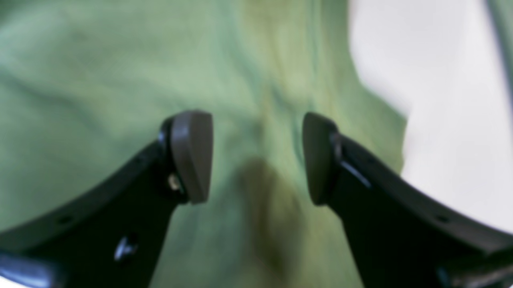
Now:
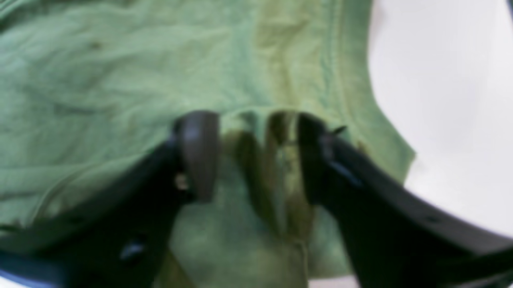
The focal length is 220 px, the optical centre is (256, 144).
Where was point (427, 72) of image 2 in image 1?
[406, 74]
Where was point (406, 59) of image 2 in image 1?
[386, 62]
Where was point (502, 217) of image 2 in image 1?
[498, 215]
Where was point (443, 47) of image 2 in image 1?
[418, 53]
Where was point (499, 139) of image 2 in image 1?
[482, 137]
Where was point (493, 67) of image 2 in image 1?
[466, 72]
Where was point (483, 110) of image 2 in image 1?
[463, 110]
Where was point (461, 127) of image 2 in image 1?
[444, 125]
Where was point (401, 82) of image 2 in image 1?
[383, 82]
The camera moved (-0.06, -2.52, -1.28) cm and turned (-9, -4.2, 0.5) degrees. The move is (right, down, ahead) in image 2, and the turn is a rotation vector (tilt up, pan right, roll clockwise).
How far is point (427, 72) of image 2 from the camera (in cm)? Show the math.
Same point in image 1: (406, 74)
Lens distortion: small
Without the rotation = (406, 74) rotated by (9, 4.2, -0.5) degrees = (442, 26)
Parallax in y = 26 - 72 = -46 px
Pixels from centre = 26 - 144 = -118 px
Depth = (focal length * move down - pixels from centre * move ahead) / parallax = (220 * (-2.52) - (-118) * (-1.28)) / (-46) = (-554.4 - 151.04) / (-46) = -705.44 / (-46) = 15.3 cm
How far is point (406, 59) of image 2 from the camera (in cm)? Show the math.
Same point in image 1: (386, 62)
Lens distortion: small
Without the rotation = (386, 62) rotated by (9, 4.2, -0.5) degrees = (419, 13)
Parallax in y = 13 - 59 = -46 px
Pixels from centre = 13 - 144 = -131 px
Depth = (focal length * move down - pixels from centre * move ahead) / parallax = (220 * (-2.52) - (-131) * (-1.28)) / (-46) = (-554.4 - 167.68) / (-46) = -722.08 / (-46) = 15.7 cm
